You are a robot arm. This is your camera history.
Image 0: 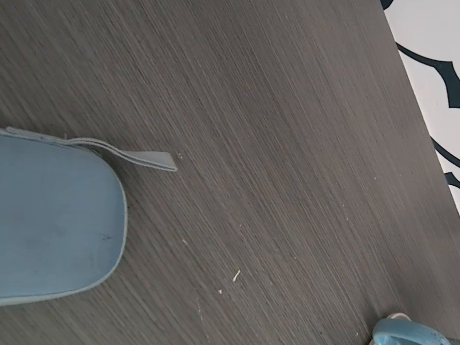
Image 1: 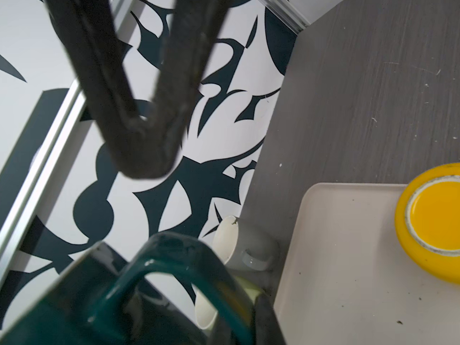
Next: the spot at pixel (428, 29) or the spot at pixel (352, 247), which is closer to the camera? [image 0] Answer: Weighing the spot at pixel (428, 29) against the spot at pixel (352, 247) for camera distance, the nearer is the spot at pixel (352, 247).
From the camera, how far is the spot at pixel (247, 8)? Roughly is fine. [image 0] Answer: The spot at pixel (247, 8) appears at a camera distance of 35 centimetres.
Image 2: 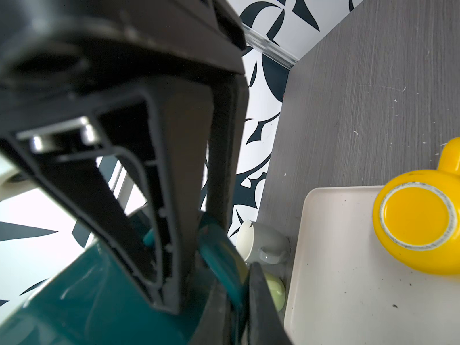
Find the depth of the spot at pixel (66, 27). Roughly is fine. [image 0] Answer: From where the picture was taken, the spot at pixel (66, 27) is about 27 centimetres away.
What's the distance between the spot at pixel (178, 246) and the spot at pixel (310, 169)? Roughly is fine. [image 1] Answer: Straight-line distance, the spot at pixel (178, 246) to the spot at pixel (310, 169): 40 centimetres.
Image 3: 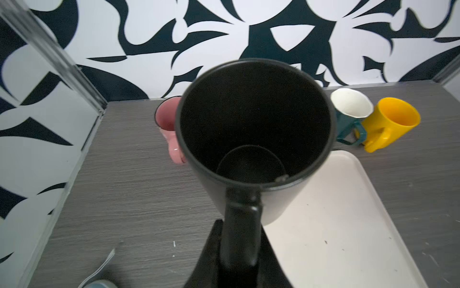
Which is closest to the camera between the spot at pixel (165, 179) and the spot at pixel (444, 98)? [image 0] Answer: Out of the spot at pixel (165, 179) and the spot at pixel (444, 98), closest to the camera is the spot at pixel (165, 179).
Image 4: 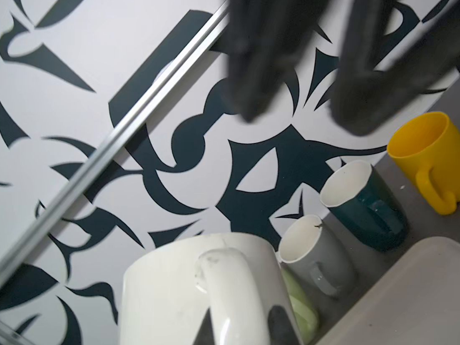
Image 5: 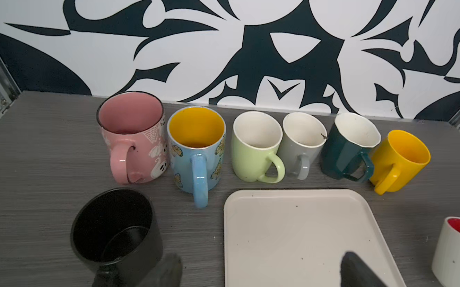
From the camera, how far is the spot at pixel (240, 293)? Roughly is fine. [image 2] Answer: The distance between the lens and the spot at pixel (240, 293) is 7 centimetres.
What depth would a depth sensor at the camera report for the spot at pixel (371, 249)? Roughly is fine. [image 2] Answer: The distance between the camera and the spot at pixel (371, 249) comes out to 27 centimetres.
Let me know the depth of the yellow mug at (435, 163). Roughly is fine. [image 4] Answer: The range from the camera to the yellow mug at (435, 163) is 33 centimetres.
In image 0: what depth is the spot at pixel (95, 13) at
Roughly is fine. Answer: The spot at pixel (95, 13) is at a depth of 28 centimetres.
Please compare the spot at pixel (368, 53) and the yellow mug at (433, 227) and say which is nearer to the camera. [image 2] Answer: Of the spot at pixel (368, 53) and the yellow mug at (433, 227), the camera is closer to the yellow mug at (433, 227).
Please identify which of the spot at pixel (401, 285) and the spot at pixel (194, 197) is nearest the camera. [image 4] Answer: Of the spot at pixel (401, 285) and the spot at pixel (194, 197), nearest the camera position is the spot at pixel (401, 285).
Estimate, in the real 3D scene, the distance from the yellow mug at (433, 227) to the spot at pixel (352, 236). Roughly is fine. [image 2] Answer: Measured in 3D, the distance from the yellow mug at (433, 227) to the spot at pixel (352, 236) is 17 centimetres.
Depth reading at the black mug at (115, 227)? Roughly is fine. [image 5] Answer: The distance between the camera and the black mug at (115, 227) comes out to 34 centimetres.
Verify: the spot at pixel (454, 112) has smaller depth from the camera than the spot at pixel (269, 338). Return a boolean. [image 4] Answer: false
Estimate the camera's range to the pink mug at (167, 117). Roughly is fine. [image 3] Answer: The distance from the camera to the pink mug at (167, 117) is 35 centimetres.
